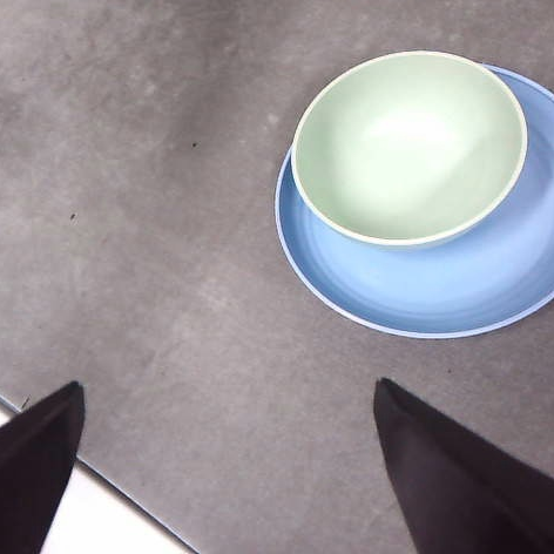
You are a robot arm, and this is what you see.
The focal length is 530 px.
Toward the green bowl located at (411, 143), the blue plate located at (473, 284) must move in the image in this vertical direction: up.
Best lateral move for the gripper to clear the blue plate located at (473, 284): left.
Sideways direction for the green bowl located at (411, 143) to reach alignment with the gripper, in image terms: left.
